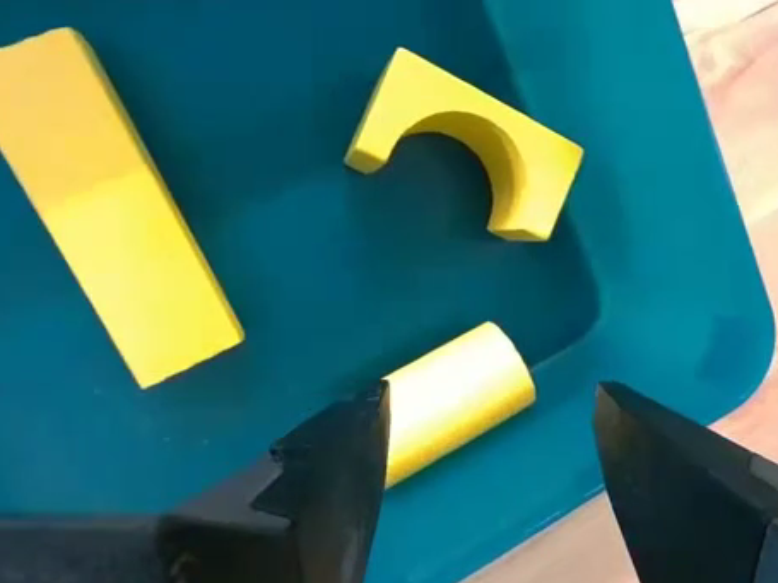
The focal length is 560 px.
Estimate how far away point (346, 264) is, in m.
0.177
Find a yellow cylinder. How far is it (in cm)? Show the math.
Position in the image: (465, 387)
Edges: (418, 360), (466, 442)
Apparent size = √((466 − 418)² + (442 − 360)²) = 95 px
Physical size ≈ 2.8 cm
Distance = focal length × physical size ÷ apparent size = 560 × 2.8 ÷ 95 = 16.5 cm
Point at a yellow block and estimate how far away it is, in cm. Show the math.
Position in the image: (35, 84)
Edges: (13, 45), (195, 363)
Apparent size = √((195 − 13)² + (363 − 45)²) = 366 px
Physical size ≈ 8.9 cm
Distance = focal length × physical size ÷ apparent size = 560 × 8.9 ÷ 366 = 13.6 cm
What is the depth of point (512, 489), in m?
0.148
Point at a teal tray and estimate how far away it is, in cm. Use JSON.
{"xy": [363, 265], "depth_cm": 17.8}
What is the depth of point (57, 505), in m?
0.164
